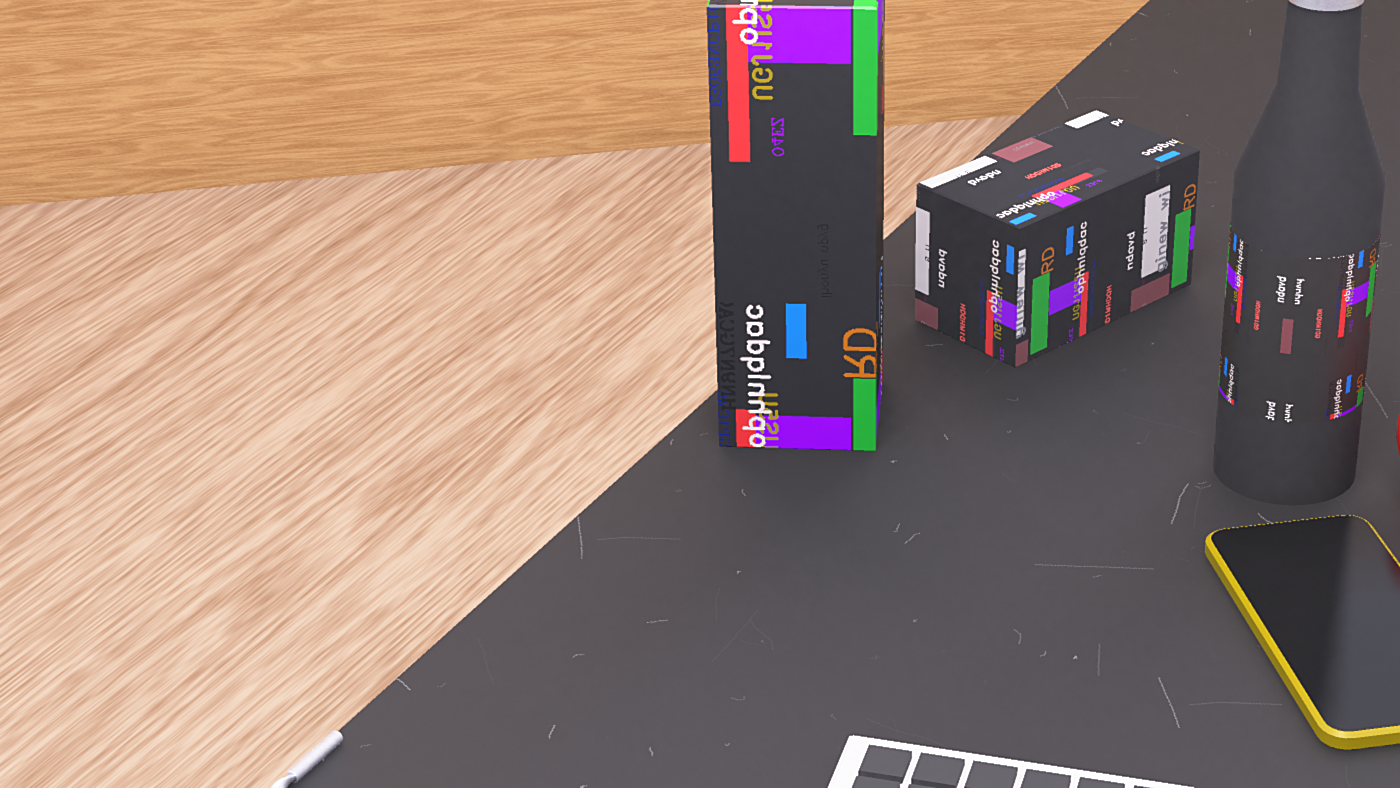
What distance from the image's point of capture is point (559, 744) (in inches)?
39.87

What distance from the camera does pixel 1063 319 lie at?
1.266m

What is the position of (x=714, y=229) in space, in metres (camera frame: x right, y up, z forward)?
(0.006, 0.069, 1.149)

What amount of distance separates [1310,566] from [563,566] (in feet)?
0.986

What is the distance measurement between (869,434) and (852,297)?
0.220 feet

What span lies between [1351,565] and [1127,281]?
0.791 feet

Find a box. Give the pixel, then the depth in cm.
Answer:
(798, 220), 114.3 cm

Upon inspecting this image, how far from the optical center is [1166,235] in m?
1.296

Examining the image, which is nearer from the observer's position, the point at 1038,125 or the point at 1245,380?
the point at 1245,380

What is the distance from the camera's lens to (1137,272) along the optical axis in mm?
1291

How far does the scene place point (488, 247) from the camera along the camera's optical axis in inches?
132.76

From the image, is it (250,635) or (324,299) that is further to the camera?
(324,299)

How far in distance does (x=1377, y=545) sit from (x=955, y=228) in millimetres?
258

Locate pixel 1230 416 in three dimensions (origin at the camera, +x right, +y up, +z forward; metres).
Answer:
(0.222, -0.009, 1.144)

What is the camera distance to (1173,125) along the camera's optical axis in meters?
1.492

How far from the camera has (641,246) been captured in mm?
3362

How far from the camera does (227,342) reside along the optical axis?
3171 mm

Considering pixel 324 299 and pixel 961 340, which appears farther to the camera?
pixel 324 299
